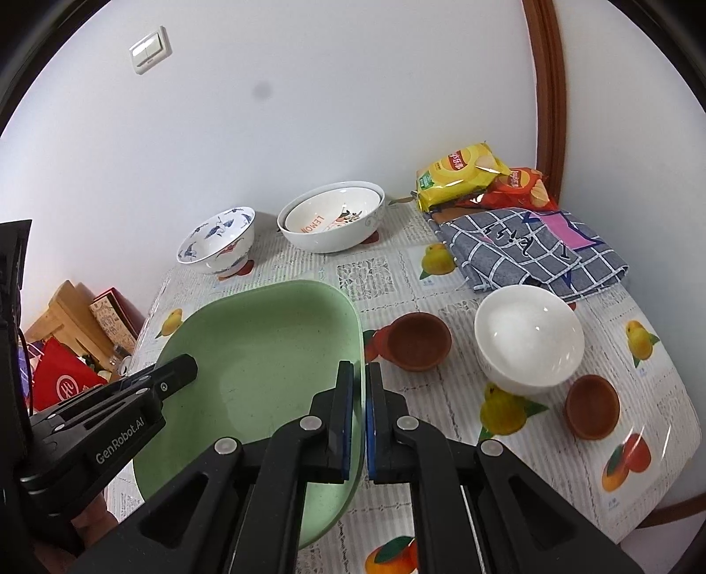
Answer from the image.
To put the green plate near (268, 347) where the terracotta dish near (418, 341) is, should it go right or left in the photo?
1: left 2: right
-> 2
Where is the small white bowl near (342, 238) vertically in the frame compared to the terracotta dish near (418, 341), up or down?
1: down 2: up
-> 2
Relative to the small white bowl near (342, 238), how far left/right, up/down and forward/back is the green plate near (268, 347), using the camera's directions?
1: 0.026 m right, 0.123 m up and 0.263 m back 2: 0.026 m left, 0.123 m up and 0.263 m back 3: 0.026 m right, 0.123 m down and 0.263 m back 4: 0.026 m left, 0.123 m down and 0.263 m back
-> 4
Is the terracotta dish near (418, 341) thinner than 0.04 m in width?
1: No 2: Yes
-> 1
